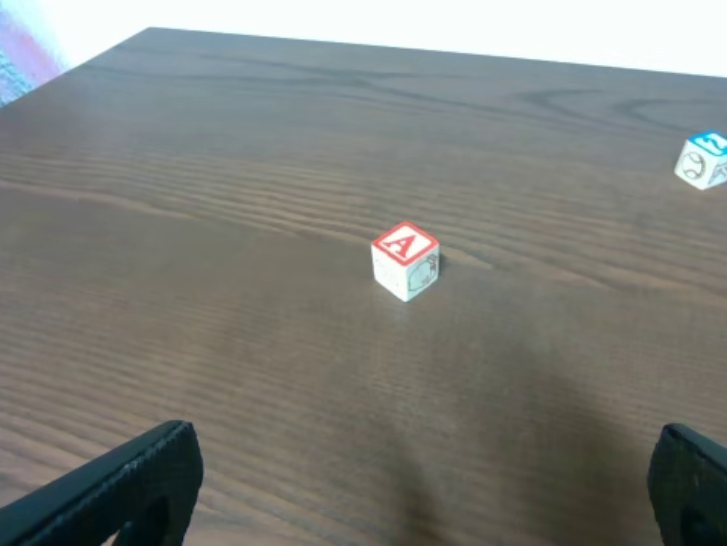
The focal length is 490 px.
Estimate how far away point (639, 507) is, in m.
0.213
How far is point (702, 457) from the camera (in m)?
0.079
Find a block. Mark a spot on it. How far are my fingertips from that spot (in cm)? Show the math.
Where the fingertips would meet: at (417, 448), depth ≈ 9.5 cm
Block: at (405, 261), depth ≈ 28.1 cm
Forward = object depth − fingertip depth = 28.1 − 9.5 = 18.6 cm
Right of the fingertips ≈ -0.9 cm
Down from the fingertips ≈ -4.1 cm
Total distance = √(forward² + right² + down²) = √(18.6² + (-0.9)² + (-4.1)²) = 19.1 cm
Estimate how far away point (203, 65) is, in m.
0.553
